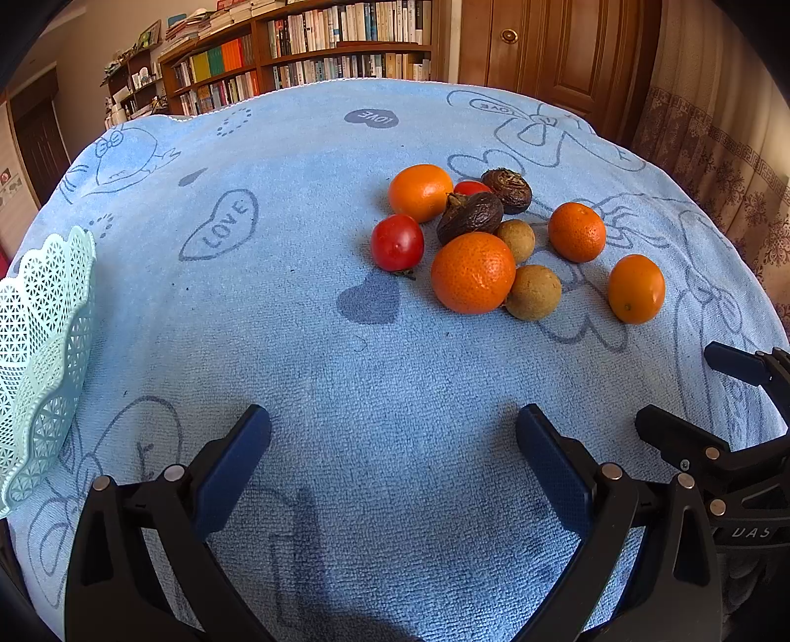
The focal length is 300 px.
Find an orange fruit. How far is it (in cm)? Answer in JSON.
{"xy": [473, 272], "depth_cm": 11.8}
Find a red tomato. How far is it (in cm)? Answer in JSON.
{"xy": [396, 241], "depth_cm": 14.0}
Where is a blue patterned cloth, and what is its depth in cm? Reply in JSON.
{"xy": [393, 511], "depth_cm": 9.1}
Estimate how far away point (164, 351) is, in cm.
12.5
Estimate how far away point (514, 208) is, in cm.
18.4
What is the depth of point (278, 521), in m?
0.086
